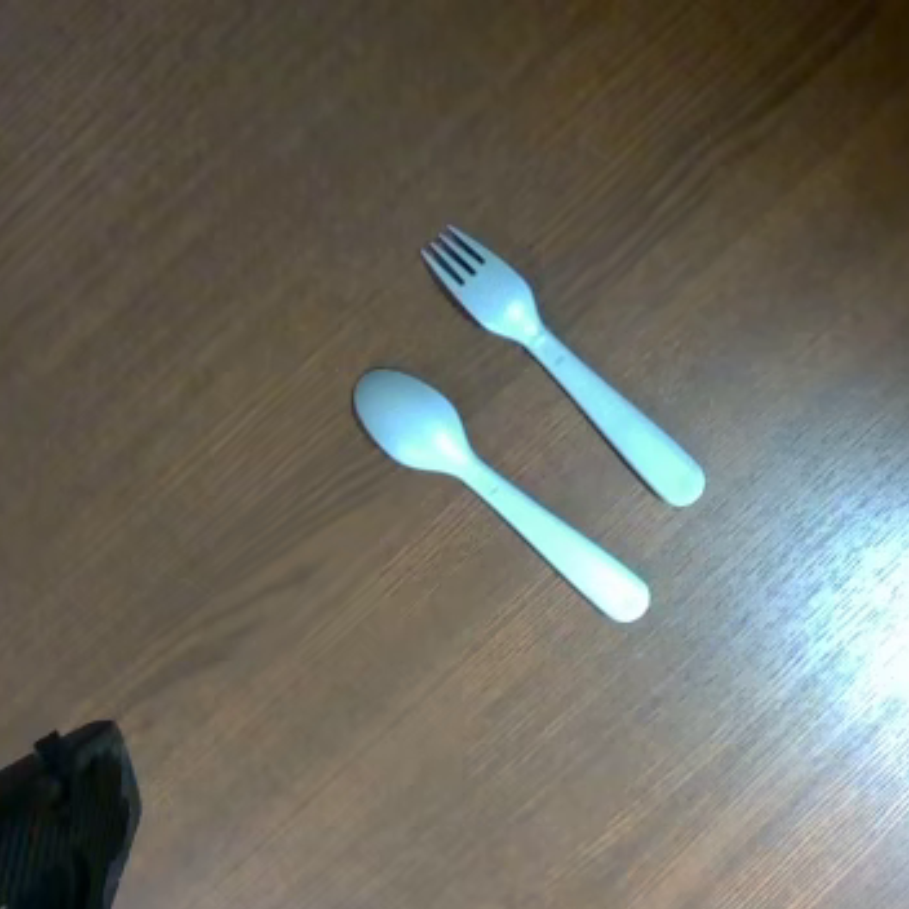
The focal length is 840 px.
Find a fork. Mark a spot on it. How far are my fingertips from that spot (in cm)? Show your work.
Where the fingertips would meet: at (535, 770), depth ≈ 9.5 cm
Fork: at (473, 272), depth ≈ 35.2 cm
Ahead = object depth − fingertip depth = 35.2 − 9.5 = 25.7 cm
Right of the fingertips ≈ -2.7 cm
Down from the fingertips ≈ -11.4 cm
Total distance = √(ahead² + right² + down²) = √(25.7² + (-2.7)² + (-11.4)²) = 28.2 cm
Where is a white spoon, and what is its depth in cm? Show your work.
Position in the image: (409, 417)
Edge pixels: (360, 384), (649, 601)
Size in pixels = √((649 − 360)² + (601 − 384)²) = 361 px
Physical size ≈ 15.9 cm
Distance from the camera = focal length × physical size / size in pixels = 840 × 15.9 / 361 = 37.0 cm
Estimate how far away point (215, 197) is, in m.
0.344
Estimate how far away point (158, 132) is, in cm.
33.9
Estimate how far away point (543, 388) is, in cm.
36.7
